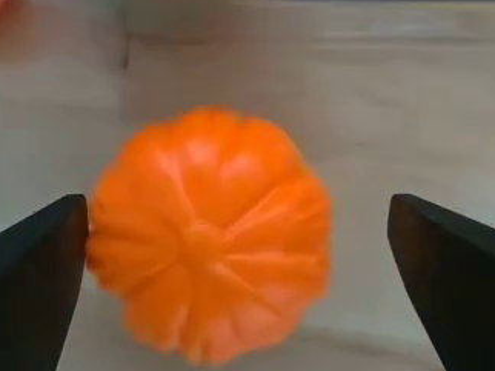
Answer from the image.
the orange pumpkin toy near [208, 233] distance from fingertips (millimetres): 18
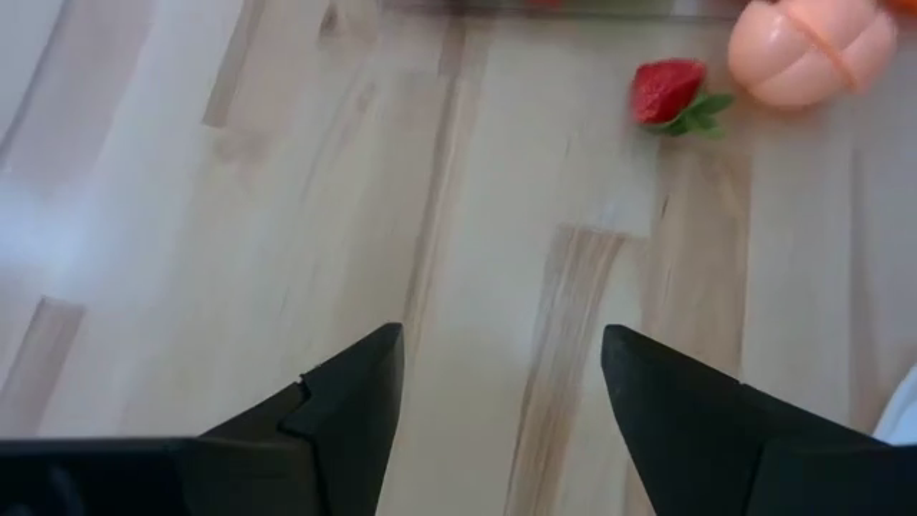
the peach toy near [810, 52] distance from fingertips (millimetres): 181
